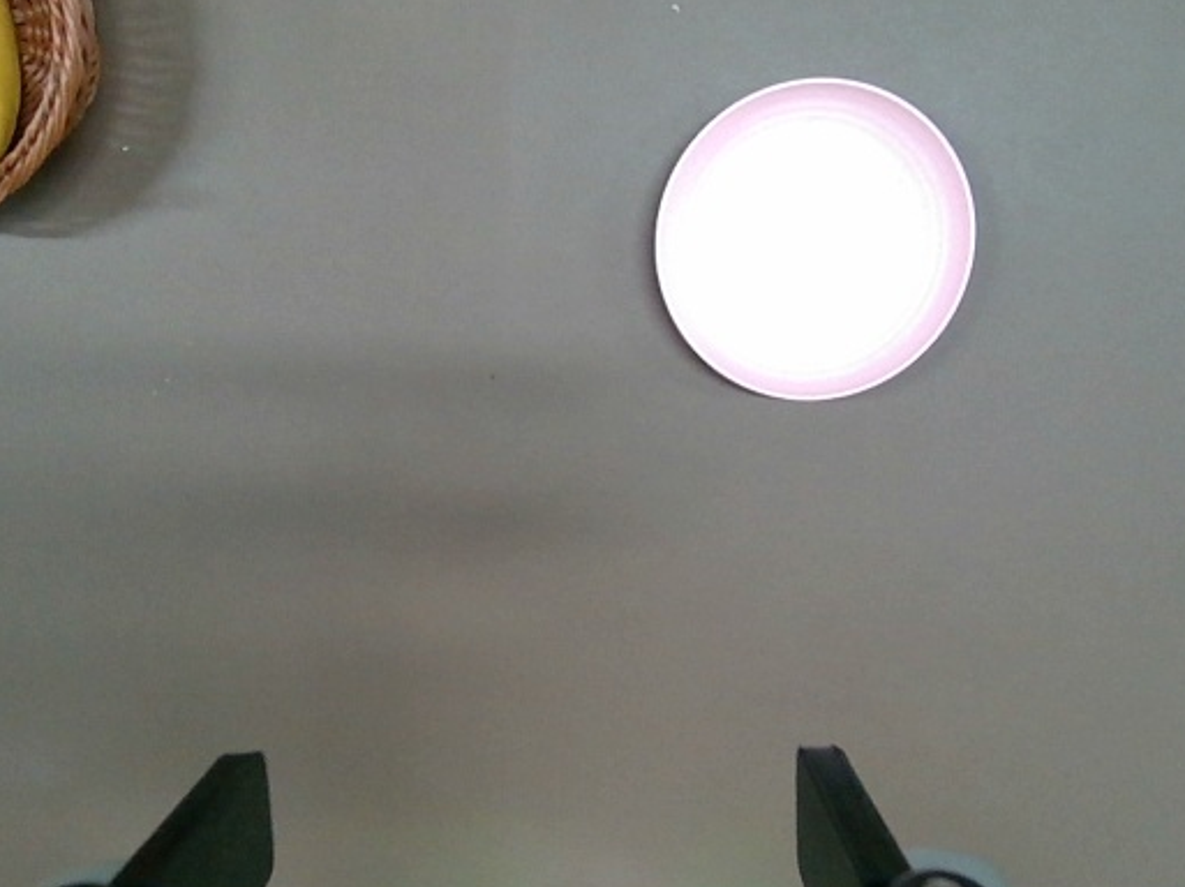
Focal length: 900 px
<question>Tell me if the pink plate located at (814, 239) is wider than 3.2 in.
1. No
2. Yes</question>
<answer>2. Yes</answer>
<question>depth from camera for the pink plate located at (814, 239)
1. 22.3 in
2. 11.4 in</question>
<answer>1. 22.3 in</answer>
